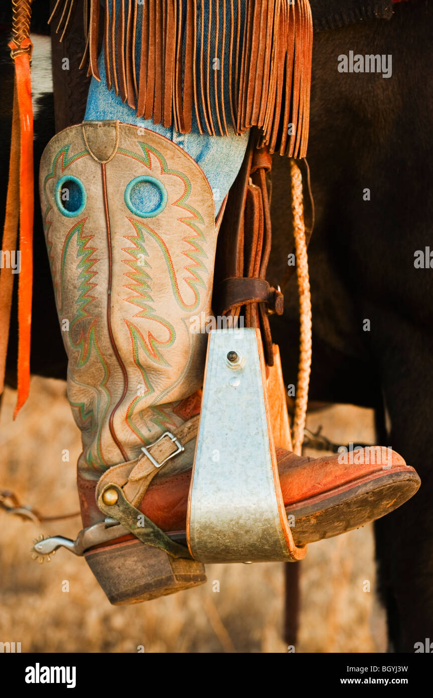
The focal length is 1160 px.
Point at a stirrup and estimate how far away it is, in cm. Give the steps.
Position in the image: (237, 460)
Edge pixels: (231, 328), (241, 560)
Apparent size = sqrt((241 - 231)**2 + (560 - 328)**2) = 232 px
True size ~ 19.2 cm
Depth = focal length * true size / apparent size = 1160 * 19.2 / 232 = 96.0 cm
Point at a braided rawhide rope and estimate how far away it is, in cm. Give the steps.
Position in the image: (302, 309)
Edge pixels: (292, 160), (300, 453)
Apparent size = sqrt((300 - 292)**2 + (453 - 160)**2) = 293 px
True size ~ 29.7 cm
Depth = focal length * true size / apparent size = 1160 * 29.7 / 293 = 117.6 cm
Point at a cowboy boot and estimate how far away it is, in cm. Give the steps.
Position in the image: (155, 352)
Edge pixels: (79, 125), (200, 579)
Apparent size = sqrt((200 - 79)**2 + (579 - 125)**2) = 470 px
True size ~ 40.3 cm
Depth = focal length * true size / apparent size = 1160 * 40.3 / 470 = 99.5 cm
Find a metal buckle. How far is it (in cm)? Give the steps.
Position in the image: (168, 457)
Edge pixels: (148, 458), (178, 440)
Apparent size = sqrt((178 - 148)**2 + (458 - 440)**2) = 35 px
True size ~ 3.0 cm
Depth = focal length * true size / apparent size = 1160 * 3.0 / 35 = 99.4 cm
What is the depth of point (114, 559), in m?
1.011
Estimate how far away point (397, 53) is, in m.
1.203
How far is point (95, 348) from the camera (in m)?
1.008
